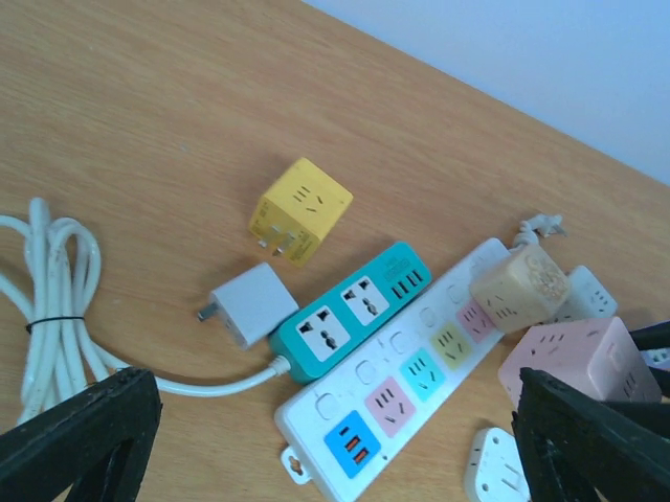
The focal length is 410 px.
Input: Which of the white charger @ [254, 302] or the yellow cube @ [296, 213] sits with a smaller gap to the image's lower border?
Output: the white charger
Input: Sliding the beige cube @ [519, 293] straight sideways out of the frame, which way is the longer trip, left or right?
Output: left
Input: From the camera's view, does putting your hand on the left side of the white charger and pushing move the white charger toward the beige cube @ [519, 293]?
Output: yes
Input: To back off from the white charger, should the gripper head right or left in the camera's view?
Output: right
